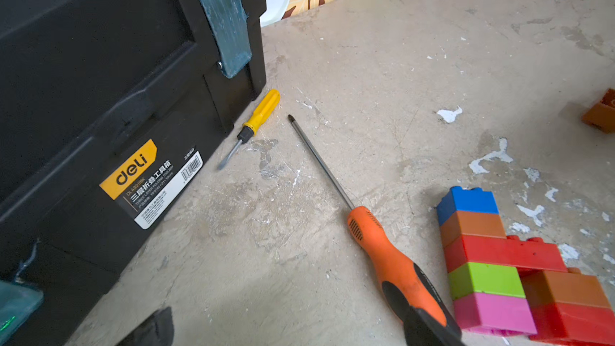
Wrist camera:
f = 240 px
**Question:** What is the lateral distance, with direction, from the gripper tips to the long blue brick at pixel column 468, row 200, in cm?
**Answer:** Right 14.2 centimetres

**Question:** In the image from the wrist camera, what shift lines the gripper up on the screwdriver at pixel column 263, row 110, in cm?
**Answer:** Left 3.4 centimetres and up 3.0 centimetres

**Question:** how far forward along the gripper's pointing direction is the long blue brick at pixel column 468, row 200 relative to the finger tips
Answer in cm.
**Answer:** About 10.6 centimetres

